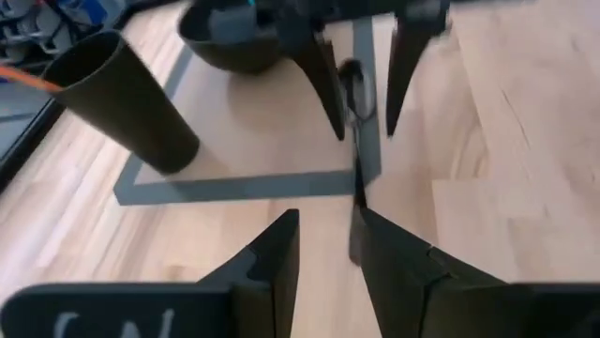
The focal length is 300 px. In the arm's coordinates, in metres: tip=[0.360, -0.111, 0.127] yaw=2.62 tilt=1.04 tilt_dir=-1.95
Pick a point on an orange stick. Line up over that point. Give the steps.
Orange stick: at (20, 74)
Where the gripper would land: (364, 317)
Gap right in the picture ≈ -0.215 m
Gap up in the picture ≈ 0.139 m
Picture right, in the arm's axes = (cos(yaw), sin(yaw)) = (cos(2.62), sin(2.62)) = (-0.867, 0.498)
Picture up, in the arm's axes = (-sin(yaw), cos(yaw)) = (-0.498, -0.867)
Move = gap right × picture right + gap up × picture up = -0.215 × (-0.867, 0.498) + 0.139 × (-0.498, -0.867) = (0.117, -0.228) m
Goal = tip + move = (0.360, -0.111) + (0.117, -0.228) = (0.477, -0.339) m
Length of the move = √(0.117² + (-0.228)²) = 0.256 m
Lined up already (within 0.02 m)? 0.256 ≥ 0.02, so no
